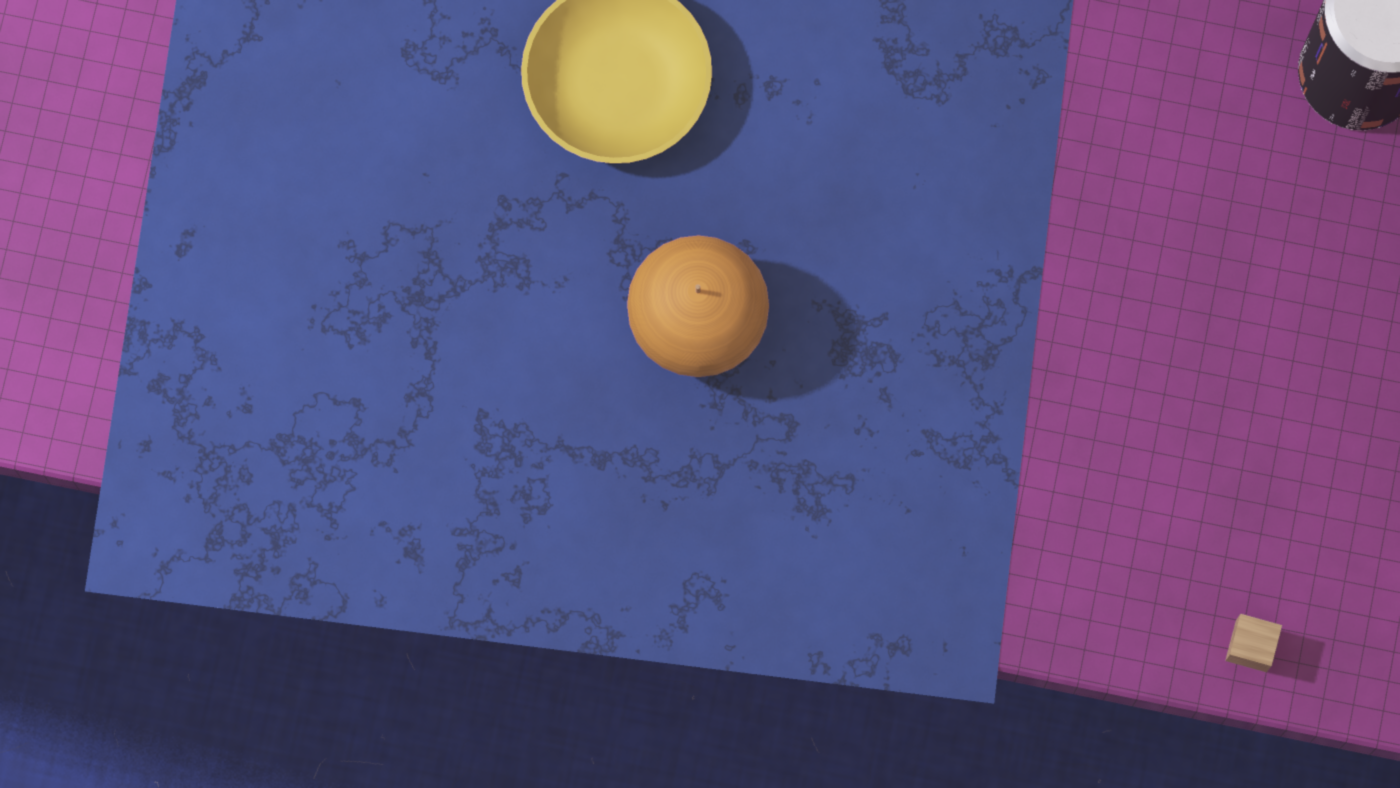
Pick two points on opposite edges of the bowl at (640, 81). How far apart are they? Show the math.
Actual span: about 10.0 cm
Edge pixels: (522, 81), (710, 81)
Span in pixels = 710 - 522 = 188 px
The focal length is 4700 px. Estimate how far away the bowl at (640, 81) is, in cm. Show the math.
Depth = focal length * actual span / span in pixels = 4700 * 10.0 / 188 = 250.0 cm
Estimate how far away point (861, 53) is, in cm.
253.4
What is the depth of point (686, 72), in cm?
252.2
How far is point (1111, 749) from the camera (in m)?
3.20
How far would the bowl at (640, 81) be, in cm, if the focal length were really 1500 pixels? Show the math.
Depth = focal length * actual span / span in pixels = 1500 * 10.0 / 188 = 79.8 cm
